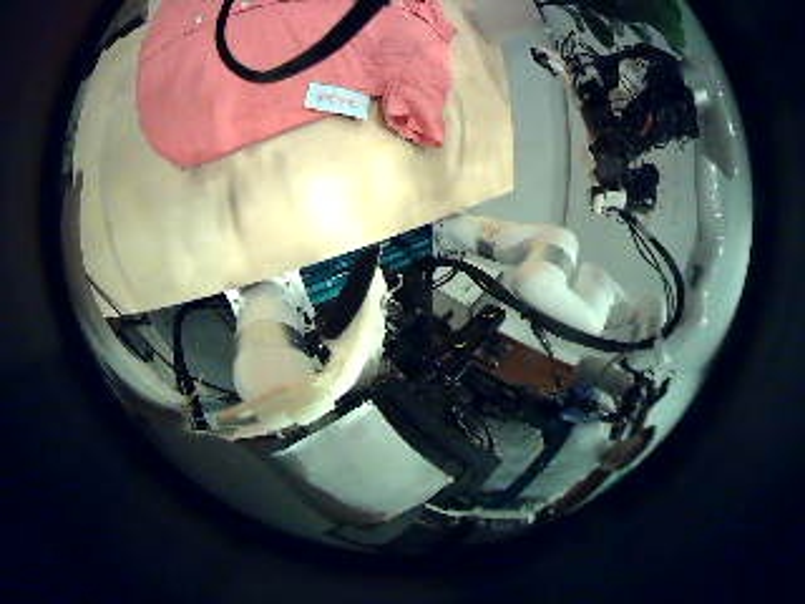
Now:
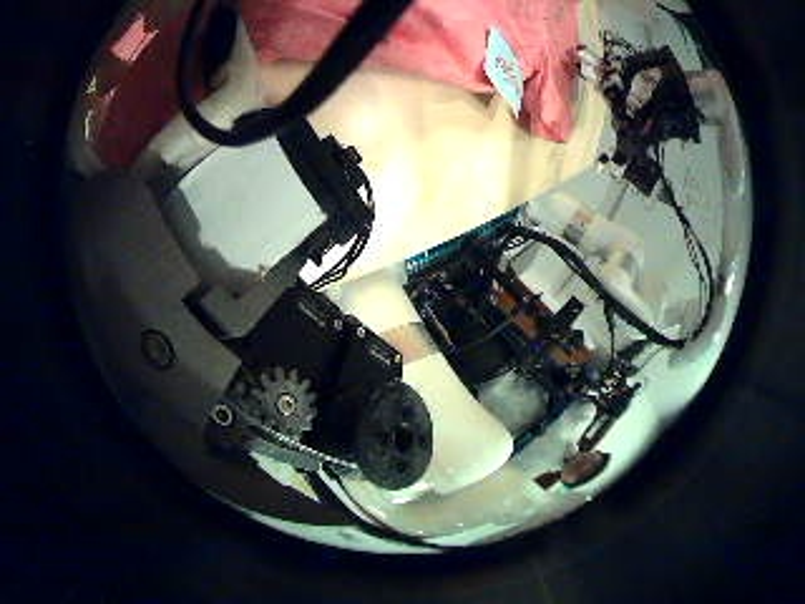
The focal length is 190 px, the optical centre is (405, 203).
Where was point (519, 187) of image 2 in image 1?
[401, 209]
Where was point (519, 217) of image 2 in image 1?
[435, 248]
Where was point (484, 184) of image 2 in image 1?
[351, 204]
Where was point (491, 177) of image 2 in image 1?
[357, 197]
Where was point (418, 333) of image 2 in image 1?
[282, 328]
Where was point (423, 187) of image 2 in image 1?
[287, 202]
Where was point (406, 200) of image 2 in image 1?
[274, 211]
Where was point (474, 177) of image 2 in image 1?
[336, 196]
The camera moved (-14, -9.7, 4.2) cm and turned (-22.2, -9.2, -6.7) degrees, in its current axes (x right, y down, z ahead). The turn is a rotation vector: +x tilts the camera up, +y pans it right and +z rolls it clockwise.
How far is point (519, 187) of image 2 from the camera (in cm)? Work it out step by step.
Same point in image 1: (401, 209)
Lens distortion: too large to triangulate
Estimated depth: about 29.8 cm
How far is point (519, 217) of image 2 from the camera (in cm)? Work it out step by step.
Same point in image 1: (435, 248)
Lens distortion: too large to triangulate
Estimated depth: about 45.4 cm
